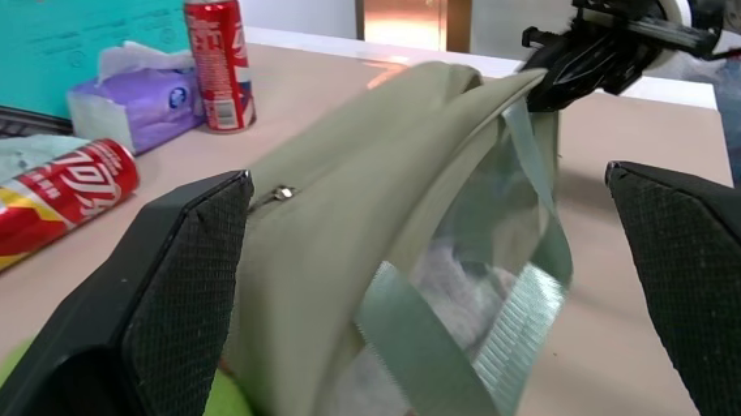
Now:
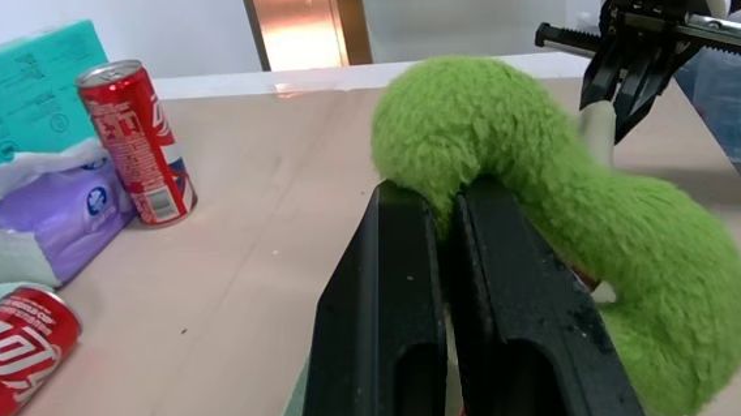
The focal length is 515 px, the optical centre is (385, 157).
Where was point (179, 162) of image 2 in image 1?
[247, 84]
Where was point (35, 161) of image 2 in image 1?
[140, 53]
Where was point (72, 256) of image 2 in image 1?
[149, 134]
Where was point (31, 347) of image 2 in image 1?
[101, 179]
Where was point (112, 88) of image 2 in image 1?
[208, 8]
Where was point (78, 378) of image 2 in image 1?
[127, 216]
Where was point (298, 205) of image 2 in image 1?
hidden
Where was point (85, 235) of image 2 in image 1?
[162, 122]
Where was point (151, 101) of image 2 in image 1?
[236, 27]
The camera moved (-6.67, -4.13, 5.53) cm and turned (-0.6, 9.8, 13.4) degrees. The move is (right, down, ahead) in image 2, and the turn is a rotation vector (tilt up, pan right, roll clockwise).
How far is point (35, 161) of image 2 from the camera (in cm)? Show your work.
Same point in image 1: (140, 53)
Lens distortion: small
Without the rotation = (140, 53) rotated by (0.6, -9.8, -13.4) degrees = (0, 113)
Parallax in y = 113 - 161 = -48 px
Pixels from centre = 113 - 157 = -44 px
Depth = (focal length * move down - pixels from centre * move ahead) / parallax = (515 * (-4.13) - (-44) * 5.53) / (-48) = (-2126.95 - (-243.32)) / (-48) = -1883.63 / (-48) = 39.2 cm
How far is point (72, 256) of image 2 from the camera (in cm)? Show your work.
Same point in image 1: (149, 134)
Lens distortion: small
Without the rotation = (149, 134) rotated by (0.6, -9.8, -13.4) degrees = (34, 198)
Parallax in y = 198 - 256 = -58 px
Pixels from centre = 198 - 157 = 41 px
Depth = (focal length * move down - pixels from centre * move ahead) / parallax = (515 * (-4.13) - 41 * 5.53) / (-58) = (-2126.95 - 226.73) / (-58) = -2353.68 / (-58) = 40.6 cm
